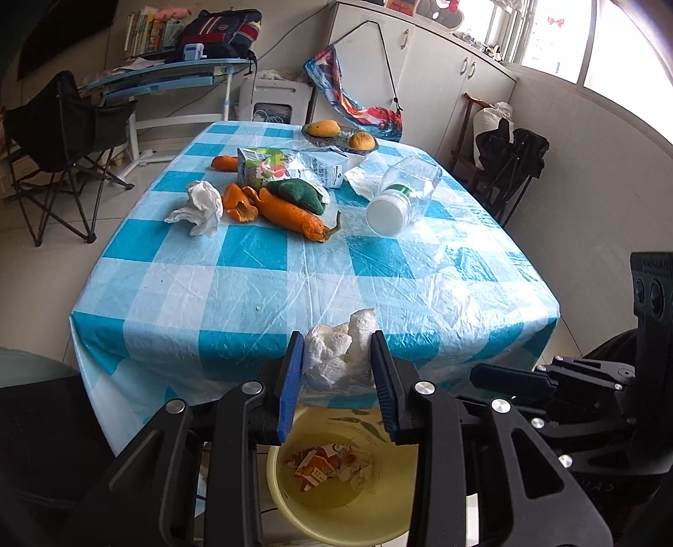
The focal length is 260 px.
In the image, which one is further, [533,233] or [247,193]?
[533,233]

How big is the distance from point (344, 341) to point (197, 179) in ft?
0.868

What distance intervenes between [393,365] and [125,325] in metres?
0.157

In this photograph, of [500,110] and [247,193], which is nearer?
[247,193]

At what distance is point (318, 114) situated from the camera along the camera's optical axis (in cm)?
114.0

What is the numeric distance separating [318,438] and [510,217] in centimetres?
134.9

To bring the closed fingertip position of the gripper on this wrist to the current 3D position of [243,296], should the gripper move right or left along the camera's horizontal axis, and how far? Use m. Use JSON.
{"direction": "left", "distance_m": 0.060}

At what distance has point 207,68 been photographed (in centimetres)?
70.1

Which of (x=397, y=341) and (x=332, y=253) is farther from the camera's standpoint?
(x=332, y=253)

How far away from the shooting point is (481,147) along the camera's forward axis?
1034 millimetres

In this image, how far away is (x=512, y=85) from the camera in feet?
3.323

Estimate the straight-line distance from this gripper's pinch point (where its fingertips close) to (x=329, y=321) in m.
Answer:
0.034

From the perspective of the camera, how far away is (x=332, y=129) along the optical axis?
437mm

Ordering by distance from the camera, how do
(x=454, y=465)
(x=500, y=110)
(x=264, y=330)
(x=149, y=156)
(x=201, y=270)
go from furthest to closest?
(x=149, y=156) → (x=500, y=110) → (x=201, y=270) → (x=264, y=330) → (x=454, y=465)

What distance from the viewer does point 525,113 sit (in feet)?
3.332

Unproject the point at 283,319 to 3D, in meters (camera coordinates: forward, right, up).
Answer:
(0.157, -0.032, -0.029)

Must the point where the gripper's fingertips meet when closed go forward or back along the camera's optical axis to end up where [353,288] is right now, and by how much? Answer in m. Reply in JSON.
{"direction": "forward", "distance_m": 0.061}

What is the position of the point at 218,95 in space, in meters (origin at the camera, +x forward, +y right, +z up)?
(1.078, -0.644, 0.980)

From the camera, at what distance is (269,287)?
17.4 centimetres

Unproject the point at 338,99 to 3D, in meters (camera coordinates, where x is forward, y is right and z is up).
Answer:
(1.046, 0.020, 0.838)

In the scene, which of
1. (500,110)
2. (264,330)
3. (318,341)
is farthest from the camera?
(500,110)

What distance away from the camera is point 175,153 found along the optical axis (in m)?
1.193

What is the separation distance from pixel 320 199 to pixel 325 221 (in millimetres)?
26

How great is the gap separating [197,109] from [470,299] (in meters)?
1.585

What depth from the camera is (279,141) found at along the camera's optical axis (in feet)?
1.301

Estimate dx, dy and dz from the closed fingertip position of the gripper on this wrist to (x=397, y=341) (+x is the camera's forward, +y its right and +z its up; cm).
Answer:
(3.5, 4.2, -1.1)

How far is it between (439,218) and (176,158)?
374 mm
